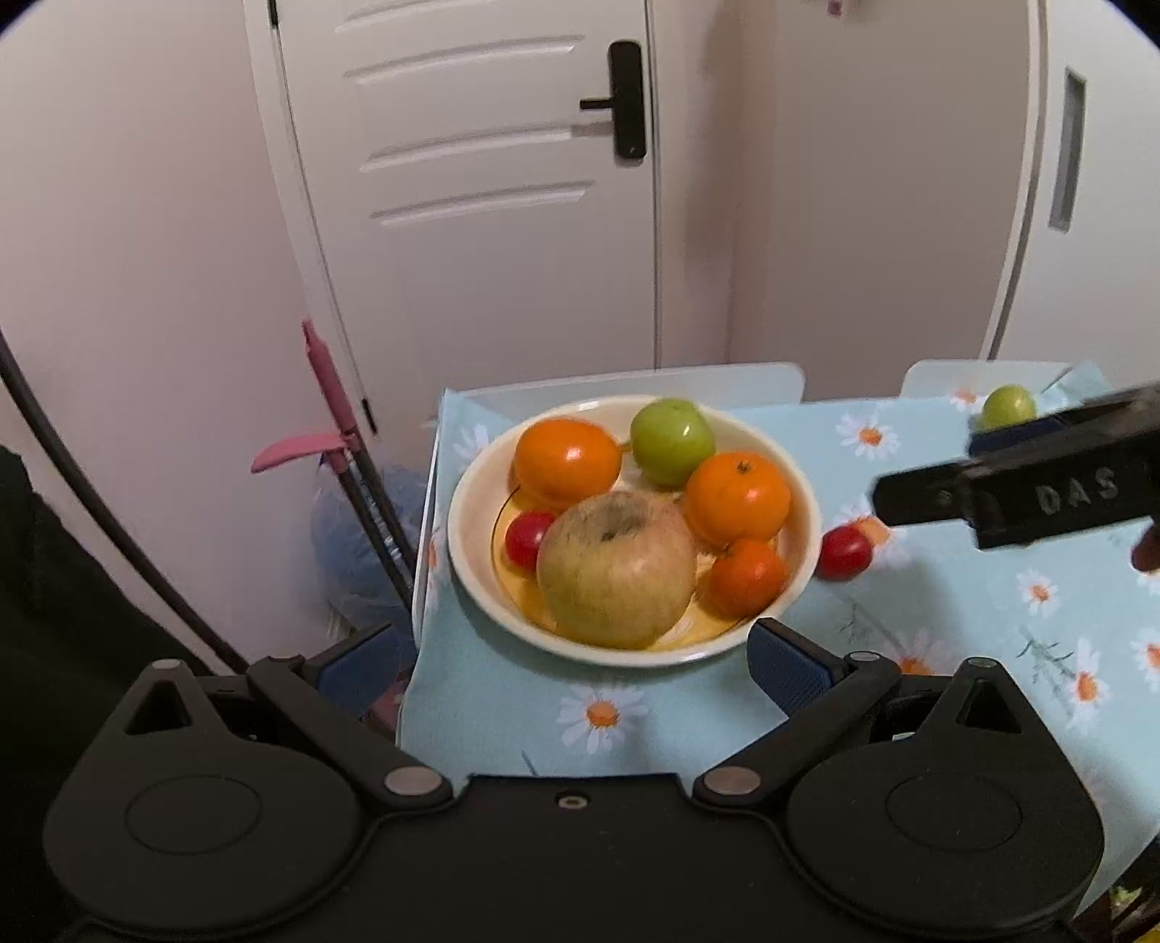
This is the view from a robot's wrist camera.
A tight bounding box around the loose red fruit located at (842,552) must grow to also include the large apple located at (616,570). Which side edge has to be pushed outward, the right or left one?

Left.

Told to pick the object farther right in the photo, which should the robot choose: the large apple located at (616,570) or the loose red fruit located at (842,552)?

The loose red fruit.

If the left half of the photo were blacked out, could you still see the part of the cream bowl located at (801,508)?

Yes.

